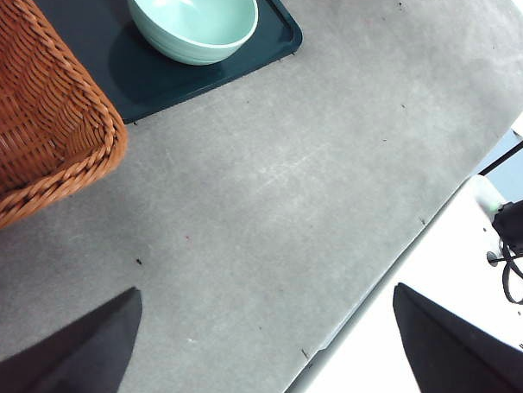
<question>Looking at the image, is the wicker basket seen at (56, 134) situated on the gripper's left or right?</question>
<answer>Left, I think.</answer>
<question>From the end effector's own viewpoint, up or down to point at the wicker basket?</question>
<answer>It has to go up to point at the wicker basket.</answer>
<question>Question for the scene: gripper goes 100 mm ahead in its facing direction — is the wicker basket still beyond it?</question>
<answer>yes</answer>
